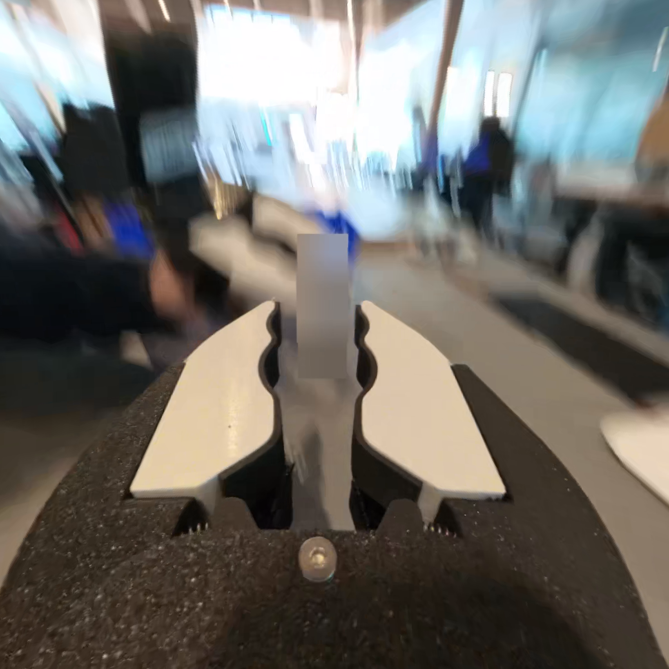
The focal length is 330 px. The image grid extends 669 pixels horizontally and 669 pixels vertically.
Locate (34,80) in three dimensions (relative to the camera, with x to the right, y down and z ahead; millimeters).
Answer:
(-2974, -2517, 3080)

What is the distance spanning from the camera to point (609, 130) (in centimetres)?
393.2

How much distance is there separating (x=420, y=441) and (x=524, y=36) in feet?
20.063

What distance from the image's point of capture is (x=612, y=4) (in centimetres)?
366.9

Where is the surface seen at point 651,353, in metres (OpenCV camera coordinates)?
(0.338, 0.020, 0.373)

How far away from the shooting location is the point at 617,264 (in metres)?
1.970

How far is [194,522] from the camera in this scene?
0.197 ft

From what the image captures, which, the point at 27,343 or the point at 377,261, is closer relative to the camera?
the point at 27,343

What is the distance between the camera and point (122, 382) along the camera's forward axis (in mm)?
256

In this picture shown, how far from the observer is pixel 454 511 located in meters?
0.059

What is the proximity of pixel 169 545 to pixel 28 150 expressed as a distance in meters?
3.871

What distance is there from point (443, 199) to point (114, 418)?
3250mm

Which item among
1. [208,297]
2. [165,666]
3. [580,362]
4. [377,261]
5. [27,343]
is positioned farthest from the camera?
[377,261]

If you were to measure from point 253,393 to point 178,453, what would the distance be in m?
0.022

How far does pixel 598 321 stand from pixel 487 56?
5559 mm

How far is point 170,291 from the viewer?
0.238 meters

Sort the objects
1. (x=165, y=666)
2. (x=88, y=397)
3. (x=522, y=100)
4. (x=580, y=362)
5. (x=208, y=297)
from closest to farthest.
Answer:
(x=165, y=666), (x=208, y=297), (x=88, y=397), (x=580, y=362), (x=522, y=100)

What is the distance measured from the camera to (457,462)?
0.223ft

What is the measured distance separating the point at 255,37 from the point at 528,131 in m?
3.750

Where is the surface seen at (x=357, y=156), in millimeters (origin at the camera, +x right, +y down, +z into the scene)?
(268, -2211, 4083)

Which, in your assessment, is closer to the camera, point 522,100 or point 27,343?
point 27,343

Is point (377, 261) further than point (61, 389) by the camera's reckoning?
Yes

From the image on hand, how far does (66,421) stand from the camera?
8.57 inches
